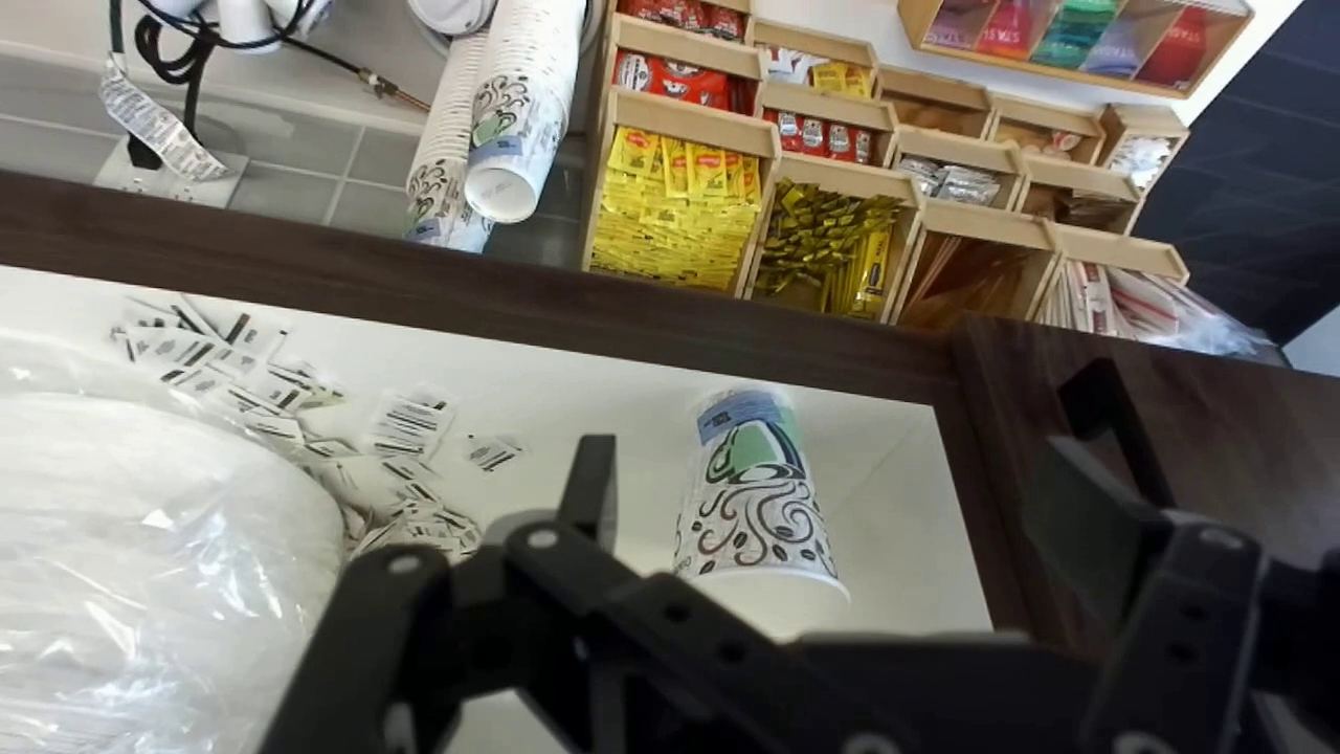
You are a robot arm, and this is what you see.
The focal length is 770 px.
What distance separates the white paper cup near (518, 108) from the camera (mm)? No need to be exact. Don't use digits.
Six hundred forty-six millimetres.
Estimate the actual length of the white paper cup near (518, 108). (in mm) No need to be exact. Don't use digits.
One hundred twenty-nine millimetres.
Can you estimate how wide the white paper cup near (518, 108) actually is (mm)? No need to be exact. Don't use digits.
Seventy millimetres.
